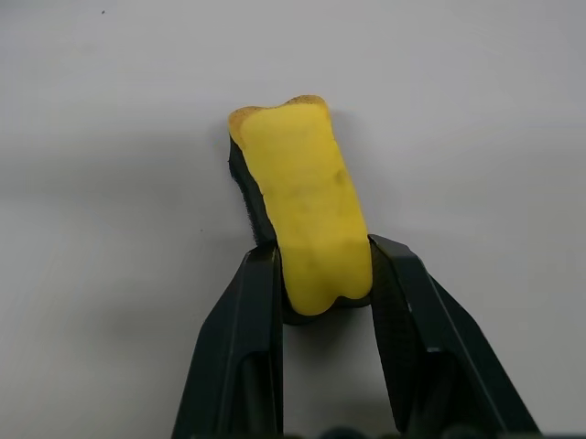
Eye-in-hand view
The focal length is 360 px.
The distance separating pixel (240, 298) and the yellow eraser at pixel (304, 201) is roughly 3.4 cm.
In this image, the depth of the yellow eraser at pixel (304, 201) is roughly 9.3 cm.
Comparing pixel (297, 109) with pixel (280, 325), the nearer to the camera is pixel (280, 325).
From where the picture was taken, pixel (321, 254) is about 9.0 cm away.
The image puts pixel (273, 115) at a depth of 10.1 cm.
